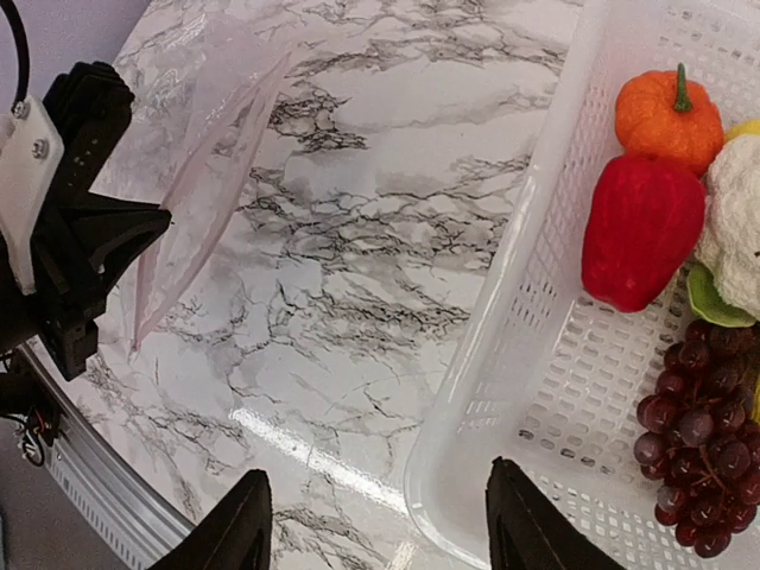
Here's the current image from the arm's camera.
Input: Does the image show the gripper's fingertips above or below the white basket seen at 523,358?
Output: The gripper's fingertips appear below the white basket seen at 523,358 in the image.
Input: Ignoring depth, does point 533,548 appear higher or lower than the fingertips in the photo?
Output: In the photo, point 533,548 appears lower than the fingertips.
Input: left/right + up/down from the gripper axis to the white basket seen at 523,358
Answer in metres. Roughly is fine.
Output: The sideways and vertical offset from the gripper's axis to the white basket seen at 523,358 is 0.08 metres to the right and 0.04 metres down.
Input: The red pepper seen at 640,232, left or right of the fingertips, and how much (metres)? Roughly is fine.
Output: Something like 0.14 metres to the right.
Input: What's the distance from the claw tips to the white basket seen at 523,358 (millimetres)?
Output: The fingertips are 146 millimetres from the white basket seen at 523,358.
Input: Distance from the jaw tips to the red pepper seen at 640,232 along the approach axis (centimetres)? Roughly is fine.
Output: Around 12 centimetres to go.
